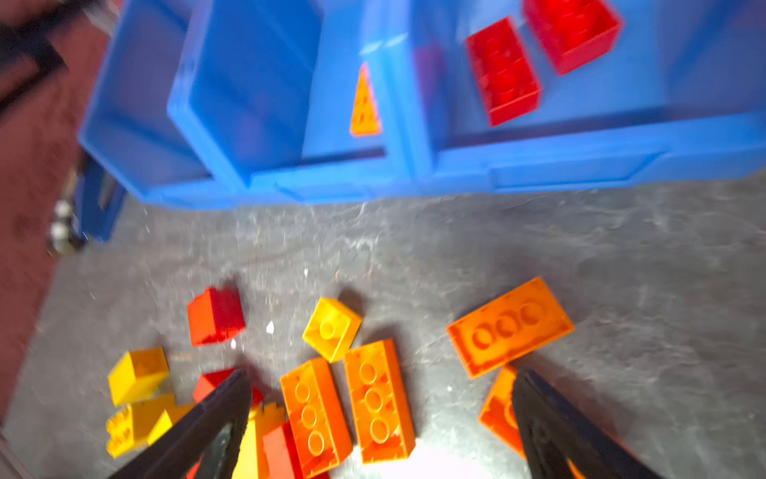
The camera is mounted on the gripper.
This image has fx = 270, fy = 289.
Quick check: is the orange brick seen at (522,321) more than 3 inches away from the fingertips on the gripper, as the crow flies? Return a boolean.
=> true
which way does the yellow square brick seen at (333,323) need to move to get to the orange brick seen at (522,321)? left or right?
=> right
